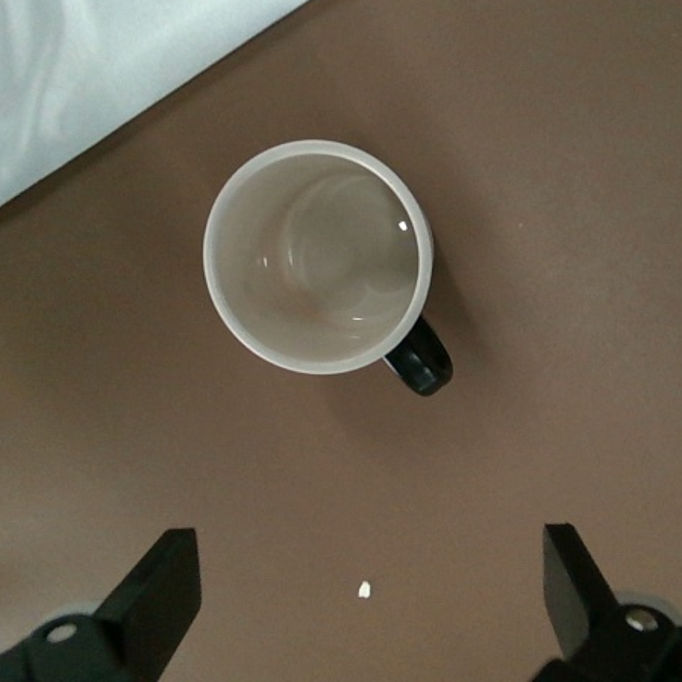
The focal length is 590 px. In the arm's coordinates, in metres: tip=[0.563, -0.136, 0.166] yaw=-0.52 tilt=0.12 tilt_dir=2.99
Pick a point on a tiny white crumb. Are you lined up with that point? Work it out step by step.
Tiny white crumb: pixel (364, 588)
Where the gripper would land: (421, 380)
Offset right in the picture ≈ -0.035 m
Offset up in the picture ≈ -0.127 m
Picture right, in the arm's axes = (cos(yaw), sin(yaw)) = (cos(-0.52), sin(-0.52)) = (0.868, -0.497)
Picture up, in the arm's axes = (-sin(yaw), cos(yaw)) = (0.497, 0.868)
Move = offset right × picture right + offset up × picture up = -0.035 × (0.868, -0.497) + (-0.127) × (0.497, 0.868) = (-0.093, -0.093) m
Goal = tip + move = (0.563, -0.136) + (-0.093, -0.093) = (0.470, -0.229) m
Length of the move = √((-0.093)² + (-0.093)²) = 0.132 m
Lined up (within 0.02 m)? 0.132 ≥ 0.02, so no
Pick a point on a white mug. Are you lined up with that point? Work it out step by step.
White mug: pixel (319, 255)
Where the gripper would land: (421, 380)
Offset right in the picture ≈ -0.056 m
Offset up in the picture ≈ 0.070 m
Picture right, in the arm's axes = (cos(yaw), sin(yaw)) = (cos(-0.52), sin(-0.52)) = (0.868, -0.497)
Picture up, in the arm's axes = (-sin(yaw), cos(yaw)) = (0.497, 0.868)
Move = offset right × picture right + offset up × picture up = -0.056 × (0.868, -0.497) + 0.070 × (0.497, 0.868) = (-0.014, 0.089) m
Goal = tip + move = (0.563, -0.136) + (-0.014, 0.089) = (0.549, -0.047) m
Length of the move = √((-0.014)² + 0.089²) = 0.090 m
Lined up (within 0.02 m)? 0.090 ≥ 0.02, so no
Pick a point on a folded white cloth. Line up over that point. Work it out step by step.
Folded white cloth: pixel (76, 61)
Where the gripper would land: (421, 380)
Offset right in the picture ≈ -0.191 m
Offset up in the picture ≈ 0.179 m
Picture right, in the arm's axes = (cos(yaw), sin(yaw)) = (cos(-0.52), sin(-0.52)) = (0.868, -0.497)
Picture up, in the arm's axes = (-sin(yaw), cos(yaw)) = (0.497, 0.868)
Move = offset right × picture right + offset up × picture up = -0.191 × (0.868, -0.497) + 0.179 × (0.497, 0.868) = (-0.077, 0.250) m
Goal = tip + move = (0.563, -0.136) + (-0.077, 0.250) = (0.486, 0.114) m
Length of the move = √((-0.077)² + 0.250²) = 0.262 m
Already lined up (within 0.02 m)? 0.262 ≥ 0.02, so no
